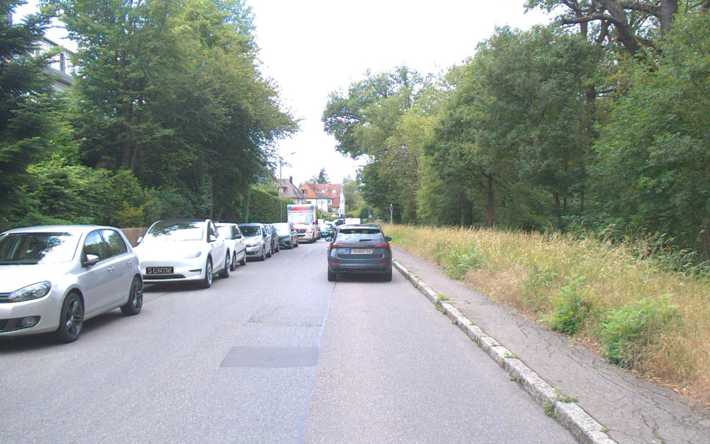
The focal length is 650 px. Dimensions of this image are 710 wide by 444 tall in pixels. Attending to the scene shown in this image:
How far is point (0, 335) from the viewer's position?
7.70m

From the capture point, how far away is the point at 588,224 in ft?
67.6

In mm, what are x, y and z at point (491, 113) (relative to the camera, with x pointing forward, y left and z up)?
(23575, -4981, 3786)

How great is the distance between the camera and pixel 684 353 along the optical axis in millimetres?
6068

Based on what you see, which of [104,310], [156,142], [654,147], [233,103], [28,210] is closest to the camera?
[104,310]

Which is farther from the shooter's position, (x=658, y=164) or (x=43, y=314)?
(x=658, y=164)

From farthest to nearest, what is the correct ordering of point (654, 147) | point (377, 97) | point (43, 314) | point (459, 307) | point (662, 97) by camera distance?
point (377, 97) > point (654, 147) > point (662, 97) > point (459, 307) > point (43, 314)

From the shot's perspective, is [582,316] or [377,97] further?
[377,97]

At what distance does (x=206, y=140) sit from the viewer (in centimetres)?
2586

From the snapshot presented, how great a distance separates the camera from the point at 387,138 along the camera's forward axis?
65890mm

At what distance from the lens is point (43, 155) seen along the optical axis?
1233 centimetres

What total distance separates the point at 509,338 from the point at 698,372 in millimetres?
2546

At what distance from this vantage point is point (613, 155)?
57.7 feet

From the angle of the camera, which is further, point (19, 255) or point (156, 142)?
point (156, 142)

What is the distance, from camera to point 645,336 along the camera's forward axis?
655 cm

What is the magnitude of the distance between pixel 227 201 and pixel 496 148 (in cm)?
2107

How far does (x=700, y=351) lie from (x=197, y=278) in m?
11.3

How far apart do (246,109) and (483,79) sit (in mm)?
10194

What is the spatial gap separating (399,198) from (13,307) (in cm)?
6056

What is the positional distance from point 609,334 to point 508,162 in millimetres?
17119

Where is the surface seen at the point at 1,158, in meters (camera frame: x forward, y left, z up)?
(11.72, 6.35, 1.09)

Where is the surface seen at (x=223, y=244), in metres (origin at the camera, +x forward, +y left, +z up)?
(17.61, 3.56, -0.58)

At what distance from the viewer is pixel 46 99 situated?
11.8m
